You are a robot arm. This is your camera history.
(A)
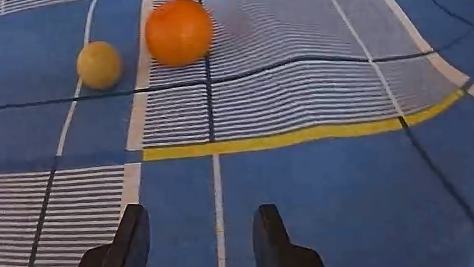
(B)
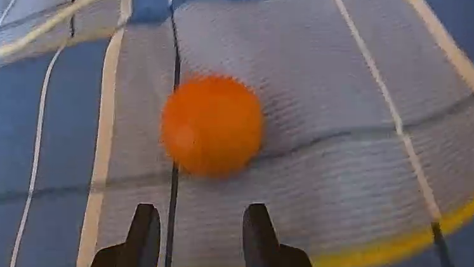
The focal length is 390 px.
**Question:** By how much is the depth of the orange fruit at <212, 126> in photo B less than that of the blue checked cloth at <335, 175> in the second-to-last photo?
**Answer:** 22 mm.

